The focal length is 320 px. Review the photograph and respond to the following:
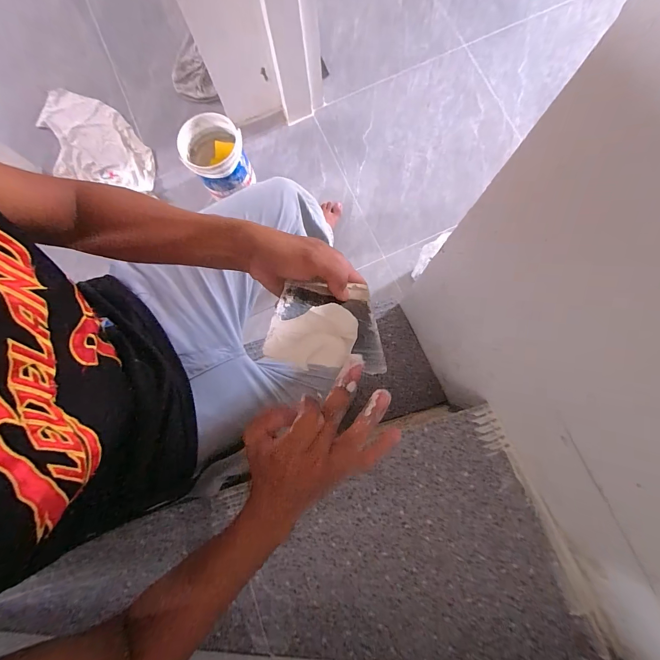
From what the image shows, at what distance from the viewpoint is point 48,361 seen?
0.273 m

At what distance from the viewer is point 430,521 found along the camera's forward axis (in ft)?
1.520

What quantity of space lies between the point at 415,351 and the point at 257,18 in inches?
37.83

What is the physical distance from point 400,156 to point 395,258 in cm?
36.4

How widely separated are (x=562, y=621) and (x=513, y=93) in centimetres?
145.3

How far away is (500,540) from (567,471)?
0.471ft

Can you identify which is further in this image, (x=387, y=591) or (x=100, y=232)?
(x=387, y=591)

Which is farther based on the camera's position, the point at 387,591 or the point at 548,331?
the point at 387,591

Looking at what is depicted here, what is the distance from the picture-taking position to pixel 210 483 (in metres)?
0.448

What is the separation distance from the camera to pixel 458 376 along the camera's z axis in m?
0.569

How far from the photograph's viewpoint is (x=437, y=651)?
1.445ft

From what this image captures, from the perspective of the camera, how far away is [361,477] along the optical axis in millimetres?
474

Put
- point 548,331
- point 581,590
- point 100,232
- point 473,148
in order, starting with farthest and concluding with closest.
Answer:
1. point 473,148
2. point 581,590
3. point 548,331
4. point 100,232

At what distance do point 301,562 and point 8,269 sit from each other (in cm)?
48.6

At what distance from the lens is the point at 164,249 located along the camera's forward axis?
344 mm

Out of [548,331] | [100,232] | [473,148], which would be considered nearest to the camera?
[100,232]

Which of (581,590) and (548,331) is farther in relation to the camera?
(581,590)

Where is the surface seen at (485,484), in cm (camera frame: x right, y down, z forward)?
(22.8, 22.7, 46.7)

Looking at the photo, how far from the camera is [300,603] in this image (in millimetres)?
453

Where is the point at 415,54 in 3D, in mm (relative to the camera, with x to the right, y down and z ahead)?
(305, -979, 1132)

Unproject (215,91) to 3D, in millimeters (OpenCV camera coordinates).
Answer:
(-405, -840, 1123)

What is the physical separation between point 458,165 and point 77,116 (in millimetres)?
1344

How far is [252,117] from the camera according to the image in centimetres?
113.0
